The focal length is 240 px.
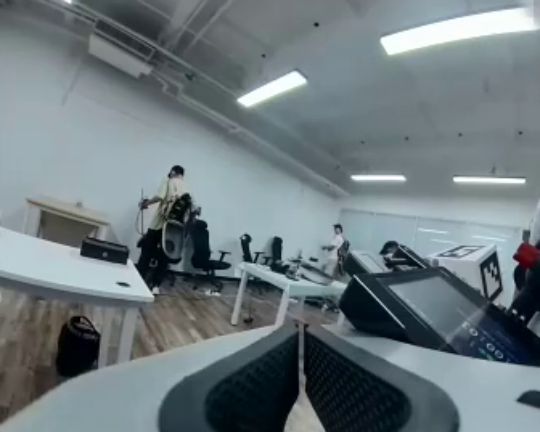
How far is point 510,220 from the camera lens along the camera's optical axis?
11.183 feet

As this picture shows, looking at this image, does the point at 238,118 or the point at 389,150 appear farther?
the point at 389,150

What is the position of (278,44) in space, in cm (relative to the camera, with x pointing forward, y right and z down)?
(287.9, 7.6, -233.5)

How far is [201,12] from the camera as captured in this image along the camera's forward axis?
8.079 feet

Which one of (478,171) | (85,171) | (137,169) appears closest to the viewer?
(85,171)

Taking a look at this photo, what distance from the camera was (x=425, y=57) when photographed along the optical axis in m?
2.264

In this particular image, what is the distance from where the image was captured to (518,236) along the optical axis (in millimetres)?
3223

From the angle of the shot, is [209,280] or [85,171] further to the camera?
[209,280]

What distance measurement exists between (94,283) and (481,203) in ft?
19.333

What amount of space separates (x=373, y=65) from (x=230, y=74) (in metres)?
2.401

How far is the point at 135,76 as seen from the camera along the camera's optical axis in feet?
10.293

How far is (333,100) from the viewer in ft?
12.515

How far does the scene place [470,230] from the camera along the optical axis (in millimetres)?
3942

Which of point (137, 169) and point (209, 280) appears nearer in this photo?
point (137, 169)

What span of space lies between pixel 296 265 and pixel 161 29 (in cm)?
373.2

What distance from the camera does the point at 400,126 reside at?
152.98 inches

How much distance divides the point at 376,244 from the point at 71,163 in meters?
6.030

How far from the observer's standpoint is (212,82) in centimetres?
329.3

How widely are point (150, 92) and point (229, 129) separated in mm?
1451

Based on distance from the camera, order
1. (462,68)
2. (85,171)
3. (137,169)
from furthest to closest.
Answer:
(137,169)
(85,171)
(462,68)

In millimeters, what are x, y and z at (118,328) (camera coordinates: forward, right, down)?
(1914, -1364, 998)

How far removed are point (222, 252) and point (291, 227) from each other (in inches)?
79.91

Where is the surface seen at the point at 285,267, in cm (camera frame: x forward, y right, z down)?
(263.0, 16.2, 56.6)
